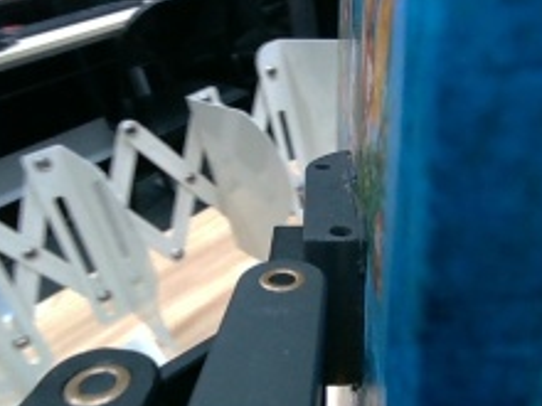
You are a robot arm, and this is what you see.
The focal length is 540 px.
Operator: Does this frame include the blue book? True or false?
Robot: True
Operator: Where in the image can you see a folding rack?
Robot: x=62, y=237
